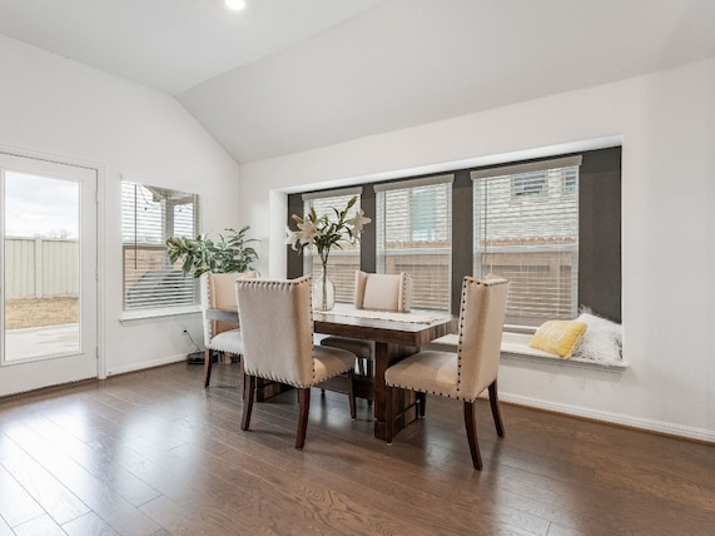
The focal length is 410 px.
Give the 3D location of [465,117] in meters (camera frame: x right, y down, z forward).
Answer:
(0.93, -1.30, 3.53)

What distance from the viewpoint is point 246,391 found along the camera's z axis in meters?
2.83

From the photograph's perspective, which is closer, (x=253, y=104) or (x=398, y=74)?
(x=398, y=74)

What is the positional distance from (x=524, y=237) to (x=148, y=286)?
386 cm

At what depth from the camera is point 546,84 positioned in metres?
3.04

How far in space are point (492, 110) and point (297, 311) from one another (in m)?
2.34

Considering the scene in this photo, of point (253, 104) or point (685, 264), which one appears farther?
point (253, 104)

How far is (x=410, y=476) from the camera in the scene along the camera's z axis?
7.05 feet

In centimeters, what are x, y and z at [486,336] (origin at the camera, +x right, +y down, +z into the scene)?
(71, 38, 226)

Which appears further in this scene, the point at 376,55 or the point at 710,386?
the point at 376,55

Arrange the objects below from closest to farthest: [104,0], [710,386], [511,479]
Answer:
[511,479]
[710,386]
[104,0]

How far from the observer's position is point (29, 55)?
3.57 m

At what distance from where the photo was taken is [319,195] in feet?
16.4

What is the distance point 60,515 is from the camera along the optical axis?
6.00 feet

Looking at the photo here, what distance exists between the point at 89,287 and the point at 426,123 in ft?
11.6

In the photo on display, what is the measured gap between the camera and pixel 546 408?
310 cm

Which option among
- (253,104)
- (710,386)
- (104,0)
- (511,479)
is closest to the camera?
(511,479)

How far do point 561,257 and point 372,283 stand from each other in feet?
5.30

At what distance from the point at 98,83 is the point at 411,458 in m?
4.36

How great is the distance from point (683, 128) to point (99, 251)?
4854 mm

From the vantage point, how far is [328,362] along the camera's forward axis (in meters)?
2.70

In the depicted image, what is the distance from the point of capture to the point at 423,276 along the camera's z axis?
4231mm

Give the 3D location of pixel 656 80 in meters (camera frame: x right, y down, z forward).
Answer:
(1.98, -1.24, 2.70)
